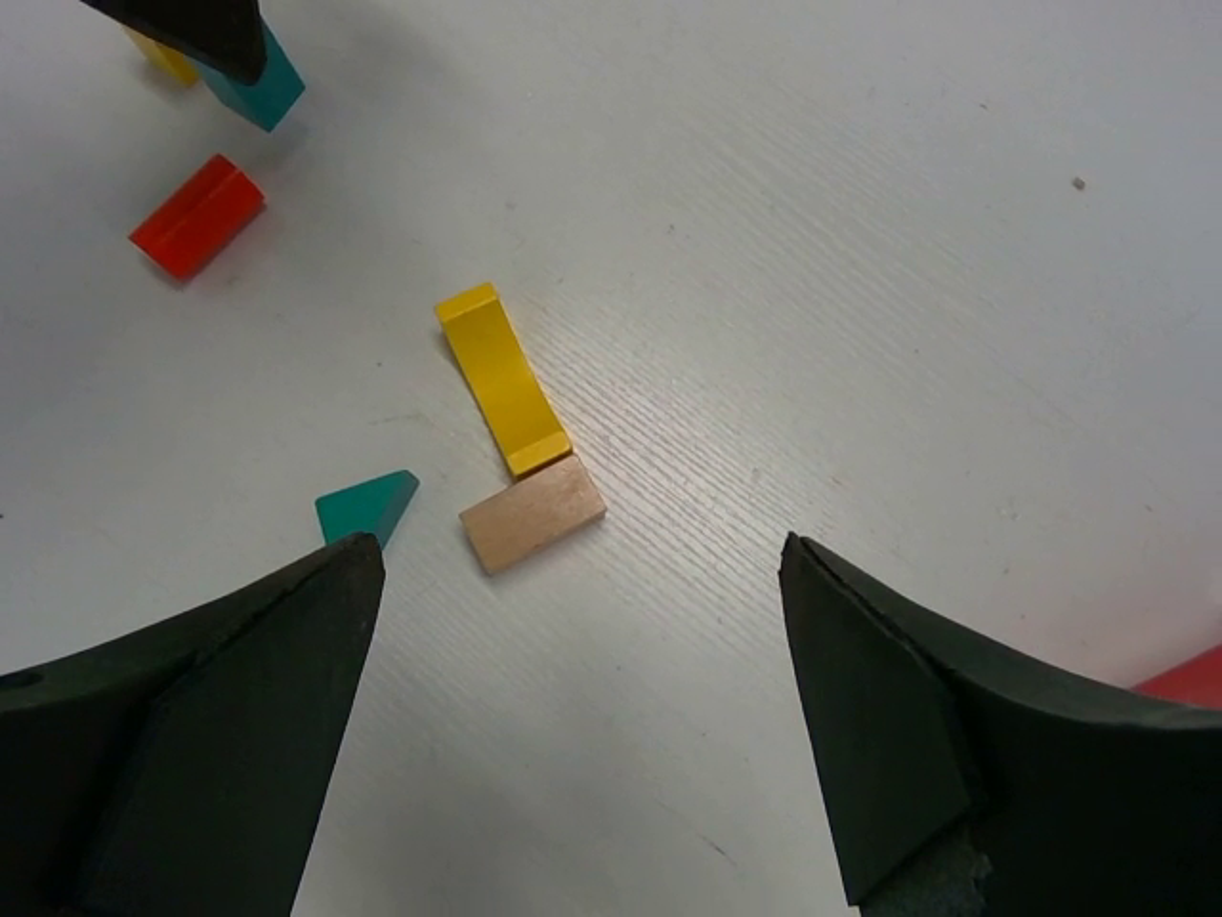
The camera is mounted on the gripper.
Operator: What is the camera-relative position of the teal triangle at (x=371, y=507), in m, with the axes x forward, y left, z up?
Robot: (0.274, 0.088, -0.014)
